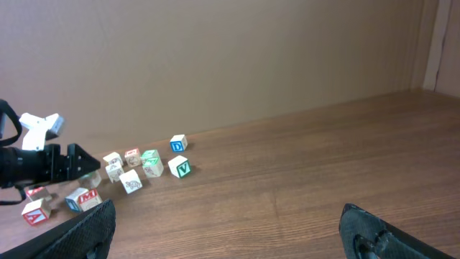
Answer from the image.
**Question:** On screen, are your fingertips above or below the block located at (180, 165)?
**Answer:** The fingertips appear below the block located at (180, 165) in the image.

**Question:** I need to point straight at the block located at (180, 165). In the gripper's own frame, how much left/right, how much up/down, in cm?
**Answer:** Move 9.3 centimeters to the left and 17.7 centimeters down.

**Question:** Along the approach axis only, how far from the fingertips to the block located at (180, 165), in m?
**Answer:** Something like 0.304 meters.

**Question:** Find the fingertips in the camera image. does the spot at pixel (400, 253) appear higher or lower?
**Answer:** In the camera image, the spot at pixel (400, 253) appears lower than the fingertips.

